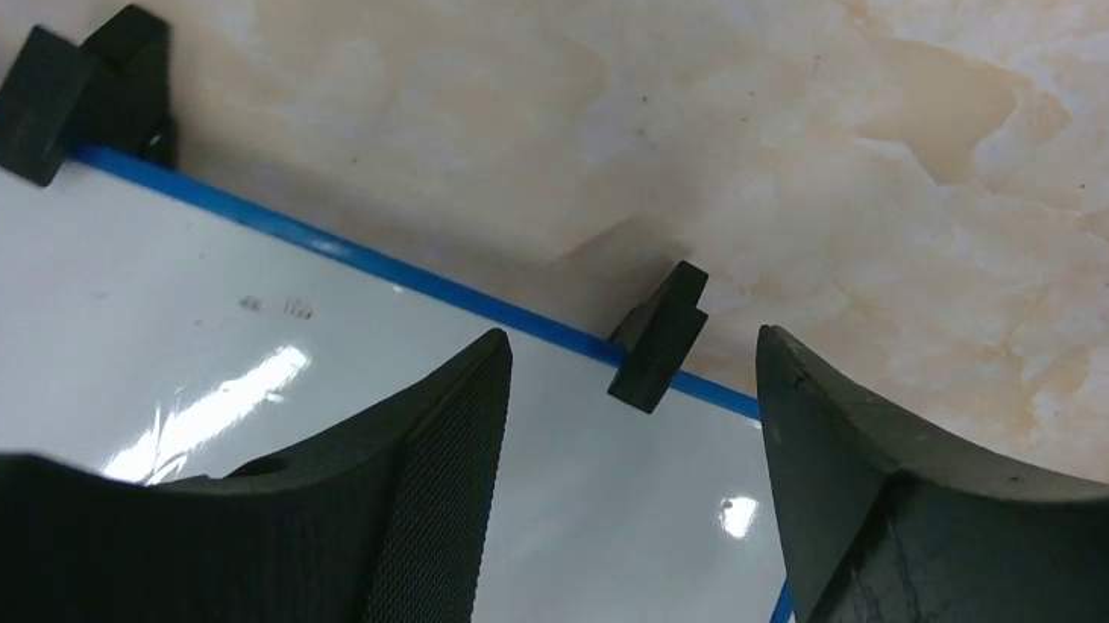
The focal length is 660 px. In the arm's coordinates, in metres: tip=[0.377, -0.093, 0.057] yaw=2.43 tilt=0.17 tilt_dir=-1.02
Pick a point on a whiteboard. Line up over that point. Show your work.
Whiteboard: at (196, 328)
Going straight down, the gripper lands at: (659, 217)
Offset right in the image ≈ -0.107 m
Offset up in the image ≈ -0.005 m
Image right, in the arm's axes = (cos(yaw), sin(yaw)) = (cos(2.43), sin(2.43)) = (-0.757, 0.653)
Image up, in the arm's axes = (-sin(yaw), cos(yaw)) = (-0.653, -0.757)
Move = offset right × image right + offset up × image up = -0.107 × (-0.757, 0.653) + (-0.005) × (-0.653, -0.757) = (0.084, -0.066) m
Goal = tip + move = (0.377, -0.093) + (0.084, -0.066) = (0.461, -0.159) m
Length of the move = √(0.084² + (-0.066)²) = 0.107 m
Already lined up (within 0.02 m)? 0.107 ≥ 0.02, so no
